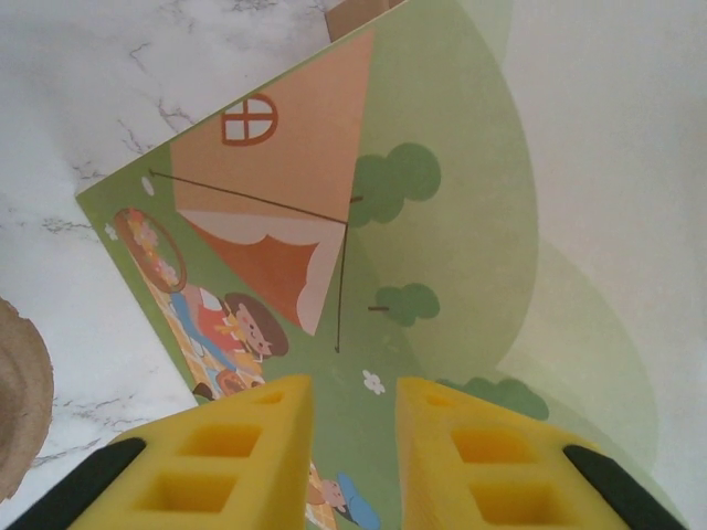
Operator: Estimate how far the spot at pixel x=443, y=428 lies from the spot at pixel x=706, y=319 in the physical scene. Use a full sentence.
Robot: The spot at pixel x=706, y=319 and the spot at pixel x=443, y=428 sit about 67 millimetres from each other.
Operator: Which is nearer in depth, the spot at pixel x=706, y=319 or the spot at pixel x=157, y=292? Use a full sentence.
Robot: The nearer to the camera, of the spot at pixel x=706, y=319 and the spot at pixel x=157, y=292, is the spot at pixel x=706, y=319.
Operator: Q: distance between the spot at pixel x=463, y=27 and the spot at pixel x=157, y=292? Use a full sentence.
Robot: The spot at pixel x=157, y=292 lies at a distance from the spot at pixel x=463, y=27 of about 174 millimetres.
